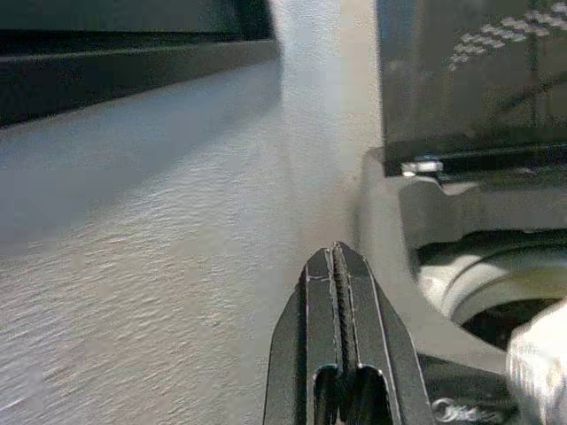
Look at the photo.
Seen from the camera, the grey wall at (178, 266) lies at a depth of 26.5 cm.
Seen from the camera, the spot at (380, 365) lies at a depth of 6.8 cm.
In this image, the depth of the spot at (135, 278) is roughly 21.7 cm.
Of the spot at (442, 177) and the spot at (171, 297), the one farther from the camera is the spot at (442, 177).
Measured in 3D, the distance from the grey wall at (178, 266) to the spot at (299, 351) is 20.8 cm.
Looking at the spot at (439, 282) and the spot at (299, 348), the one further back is the spot at (439, 282).
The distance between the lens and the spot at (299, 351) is 7.4 cm.
